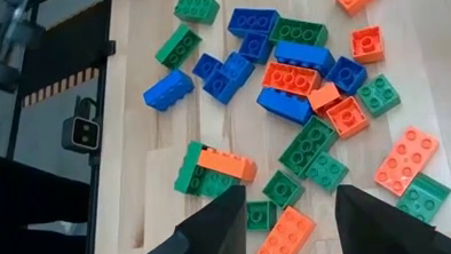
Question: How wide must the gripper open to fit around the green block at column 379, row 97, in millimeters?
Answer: 33 mm

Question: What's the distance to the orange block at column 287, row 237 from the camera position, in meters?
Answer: 0.39 m

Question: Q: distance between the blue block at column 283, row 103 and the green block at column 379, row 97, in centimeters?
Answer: 10 cm

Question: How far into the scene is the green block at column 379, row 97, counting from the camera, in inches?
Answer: 15 in

